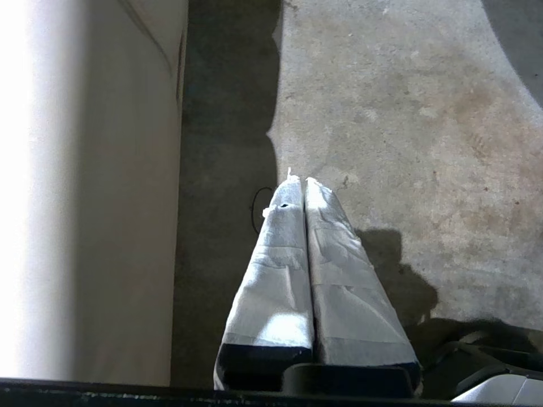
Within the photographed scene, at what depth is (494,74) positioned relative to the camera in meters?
0.60

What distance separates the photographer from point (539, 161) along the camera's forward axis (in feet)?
1.98

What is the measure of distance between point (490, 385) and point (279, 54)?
0.53m

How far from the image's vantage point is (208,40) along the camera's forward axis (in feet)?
1.93

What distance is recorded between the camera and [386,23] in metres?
0.60

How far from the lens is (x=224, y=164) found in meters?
0.59

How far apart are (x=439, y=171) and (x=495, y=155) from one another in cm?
9.6

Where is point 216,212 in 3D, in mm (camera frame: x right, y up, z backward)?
(-88, -16, -586)

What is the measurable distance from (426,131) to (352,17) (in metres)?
0.22

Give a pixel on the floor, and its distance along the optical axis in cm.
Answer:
(442, 142), 59.8 cm

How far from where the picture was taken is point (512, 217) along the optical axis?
1.969ft

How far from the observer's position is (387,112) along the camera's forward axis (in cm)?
59.6

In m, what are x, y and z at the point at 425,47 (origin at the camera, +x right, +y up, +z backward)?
(0.250, 0.253, -0.599)

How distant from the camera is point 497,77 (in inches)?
23.68

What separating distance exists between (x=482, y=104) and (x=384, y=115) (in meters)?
0.16
